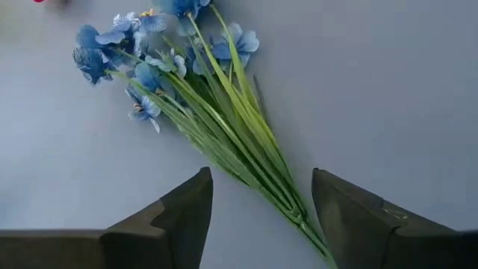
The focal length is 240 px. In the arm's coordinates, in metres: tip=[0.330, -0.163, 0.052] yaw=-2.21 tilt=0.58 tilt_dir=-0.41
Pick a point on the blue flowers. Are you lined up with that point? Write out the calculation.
Blue flowers: pixel (142, 59)
Spot straight below the gripper: (268, 181)
Error right in the picture ≈ -0.080 m
Error up in the picture ≈ 0.080 m
Picture right, in the arm's axes = (cos(yaw), sin(yaw)) = (cos(-2.21), sin(-2.21)) = (-0.597, -0.803)
Picture up, in the arm's axes = (-sin(yaw), cos(yaw)) = (0.803, -0.597)
Move = error right × picture right + error up × picture up = -0.080 × (-0.597, -0.803) + 0.080 × (0.803, -0.597) = (0.112, 0.016) m
Goal = tip + move = (0.330, -0.163) + (0.112, 0.016) = (0.442, -0.147) m
Length of the move = √(0.112² + 0.016²) = 0.113 m
Lined up (within 0.02 m)? 0.113 ≥ 0.02, so no
